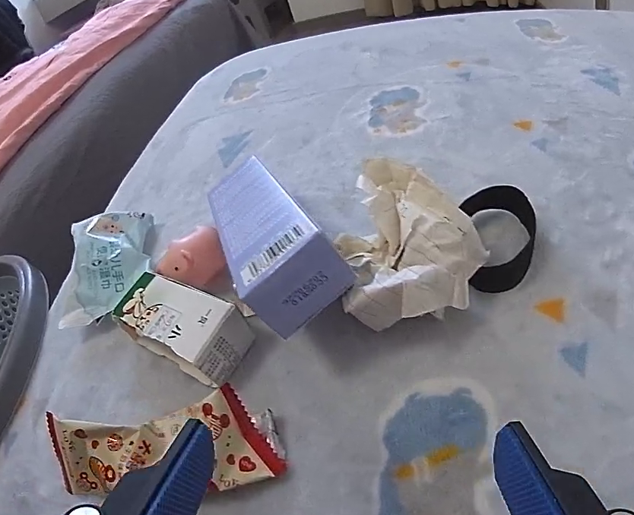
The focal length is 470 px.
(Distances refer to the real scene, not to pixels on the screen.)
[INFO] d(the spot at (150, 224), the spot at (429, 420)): 0.261 m
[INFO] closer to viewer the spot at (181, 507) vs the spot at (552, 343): The spot at (181, 507)
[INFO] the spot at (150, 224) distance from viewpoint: 0.352 m
